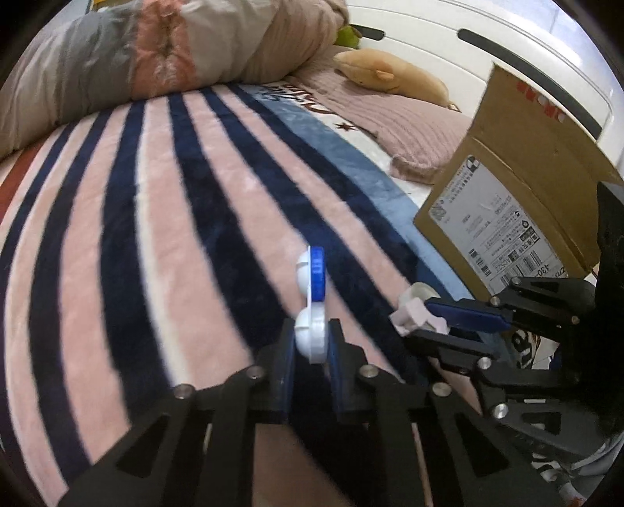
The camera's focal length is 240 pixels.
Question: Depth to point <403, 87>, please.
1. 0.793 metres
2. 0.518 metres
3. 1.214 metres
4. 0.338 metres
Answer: 4

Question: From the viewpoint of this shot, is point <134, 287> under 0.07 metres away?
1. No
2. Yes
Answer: 1

